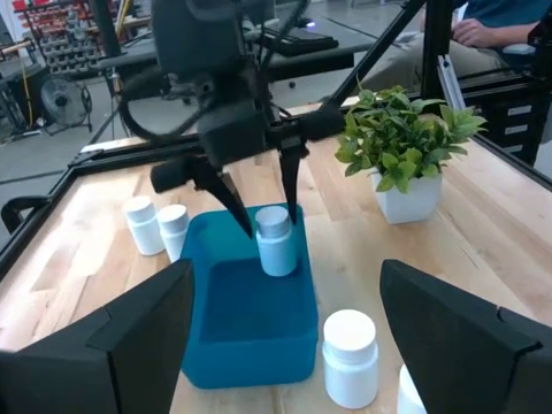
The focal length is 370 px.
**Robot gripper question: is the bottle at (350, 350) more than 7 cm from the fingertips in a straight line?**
yes

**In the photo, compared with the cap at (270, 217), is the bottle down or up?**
down

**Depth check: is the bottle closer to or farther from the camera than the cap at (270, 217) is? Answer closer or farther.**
closer

